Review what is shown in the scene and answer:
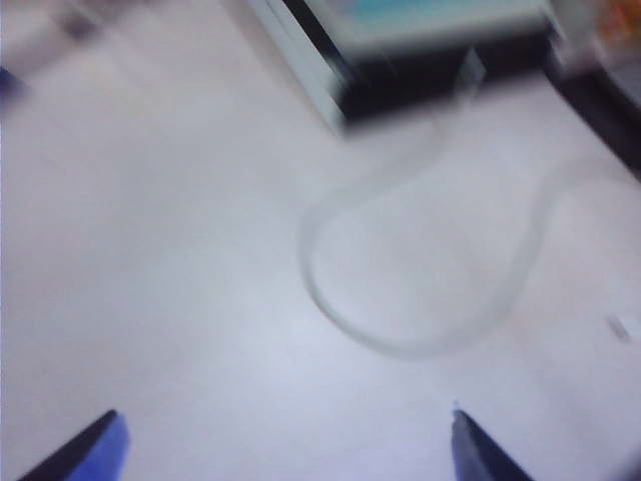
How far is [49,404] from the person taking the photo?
259 millimetres

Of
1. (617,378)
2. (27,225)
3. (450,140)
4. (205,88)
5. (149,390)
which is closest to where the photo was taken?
(149,390)

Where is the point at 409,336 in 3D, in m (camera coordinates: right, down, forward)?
(0.058, 0.068, 0.330)

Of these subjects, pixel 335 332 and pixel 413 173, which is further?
pixel 413 173

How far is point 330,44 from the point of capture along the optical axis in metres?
0.391

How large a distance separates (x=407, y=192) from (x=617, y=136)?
0.279 m

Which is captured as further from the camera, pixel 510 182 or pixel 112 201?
pixel 510 182

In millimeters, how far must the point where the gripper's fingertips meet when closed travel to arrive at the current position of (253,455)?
198

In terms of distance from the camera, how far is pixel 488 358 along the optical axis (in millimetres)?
335

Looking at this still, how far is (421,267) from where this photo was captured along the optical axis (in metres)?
0.362

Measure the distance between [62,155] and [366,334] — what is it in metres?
0.258

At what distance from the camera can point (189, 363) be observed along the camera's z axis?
0.287 metres

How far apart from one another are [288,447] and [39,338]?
16.4 cm

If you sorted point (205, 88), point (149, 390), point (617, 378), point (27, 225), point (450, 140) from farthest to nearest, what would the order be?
1. point (450, 140)
2. point (205, 88)
3. point (617, 378)
4. point (27, 225)
5. point (149, 390)

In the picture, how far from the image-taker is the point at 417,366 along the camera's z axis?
0.319 meters

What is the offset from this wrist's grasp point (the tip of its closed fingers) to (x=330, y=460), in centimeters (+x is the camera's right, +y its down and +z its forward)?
(1.0, 9.4, 18.1)

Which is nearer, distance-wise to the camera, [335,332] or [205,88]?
[335,332]

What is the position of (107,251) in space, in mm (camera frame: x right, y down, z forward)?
(-151, 6, 311)

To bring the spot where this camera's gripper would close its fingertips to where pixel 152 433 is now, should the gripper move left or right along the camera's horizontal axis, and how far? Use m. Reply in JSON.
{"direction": "left", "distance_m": 0.092}

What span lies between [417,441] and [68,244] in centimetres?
26.4

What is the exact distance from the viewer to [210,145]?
14.70 inches

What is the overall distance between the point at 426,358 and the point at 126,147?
27.6 cm

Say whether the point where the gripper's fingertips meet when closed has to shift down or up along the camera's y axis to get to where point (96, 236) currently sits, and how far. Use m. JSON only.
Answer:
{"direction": "up", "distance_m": 0.041}

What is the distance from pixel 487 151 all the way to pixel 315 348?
0.266 m

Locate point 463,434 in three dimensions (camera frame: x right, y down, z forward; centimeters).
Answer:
(2.6, 3.8, 9.0)

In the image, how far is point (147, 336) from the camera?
0.289 m

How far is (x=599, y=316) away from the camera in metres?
0.376
